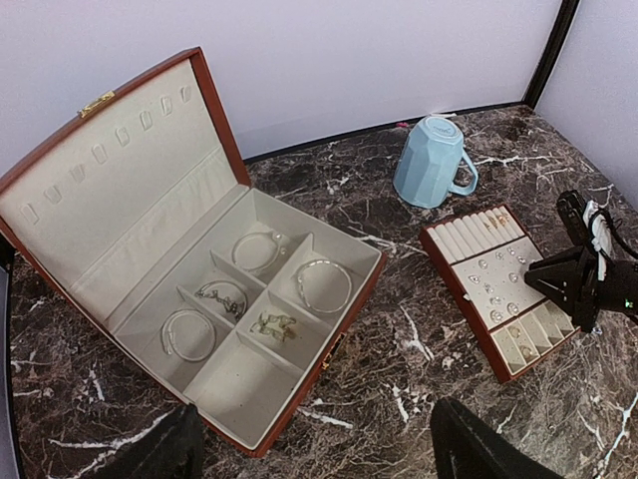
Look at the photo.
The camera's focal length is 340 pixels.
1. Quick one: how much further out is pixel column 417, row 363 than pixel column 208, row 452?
About 6.1 centimeters.
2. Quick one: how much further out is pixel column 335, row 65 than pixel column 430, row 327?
About 11.2 centimeters.
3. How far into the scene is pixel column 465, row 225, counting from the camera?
About 41.9 centimeters.
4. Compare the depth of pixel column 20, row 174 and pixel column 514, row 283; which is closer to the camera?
Pixel column 20, row 174.
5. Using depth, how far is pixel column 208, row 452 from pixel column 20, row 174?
About 28.8 centimeters.
